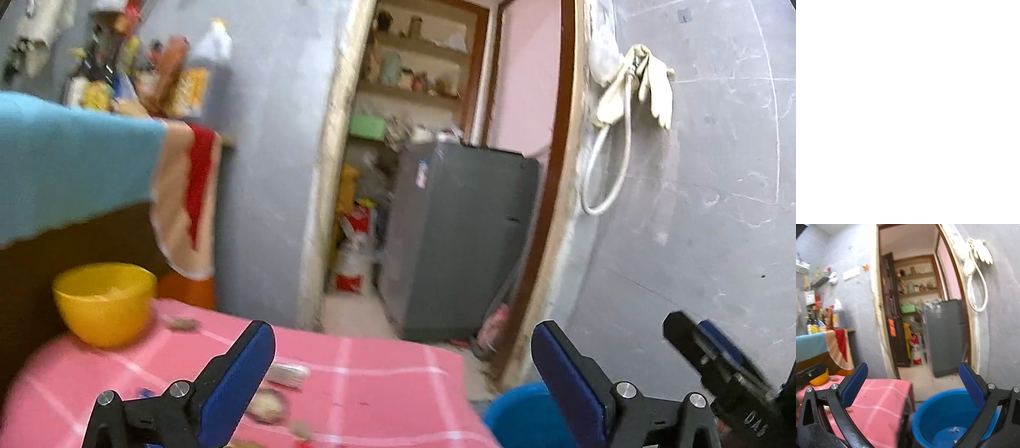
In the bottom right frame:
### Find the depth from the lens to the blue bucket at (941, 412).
0.336 meters.

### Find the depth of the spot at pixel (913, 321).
1.713 meters.

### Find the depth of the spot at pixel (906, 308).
1.816 meters.

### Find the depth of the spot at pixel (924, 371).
1.411 meters.

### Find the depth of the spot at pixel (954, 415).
0.340 meters.

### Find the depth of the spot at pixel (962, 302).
0.769 meters.

